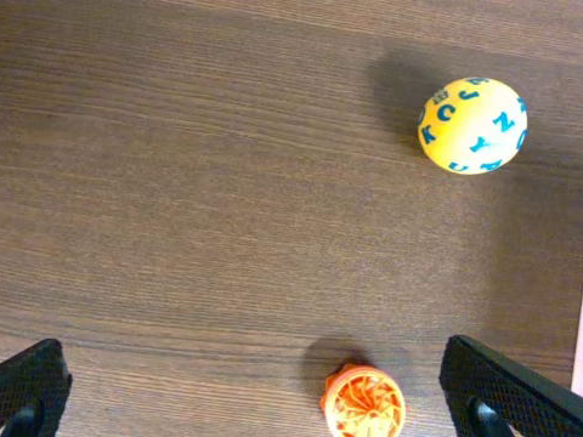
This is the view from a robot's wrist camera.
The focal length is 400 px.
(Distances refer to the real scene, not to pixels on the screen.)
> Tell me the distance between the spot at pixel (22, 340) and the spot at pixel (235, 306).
About 14.8 centimeters.
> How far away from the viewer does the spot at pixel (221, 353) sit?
About 27.2 centimeters.
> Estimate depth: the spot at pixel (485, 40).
About 33.8 centimeters.
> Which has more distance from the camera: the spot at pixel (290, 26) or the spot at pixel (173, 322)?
The spot at pixel (290, 26).
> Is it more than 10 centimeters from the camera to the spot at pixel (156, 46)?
Yep.
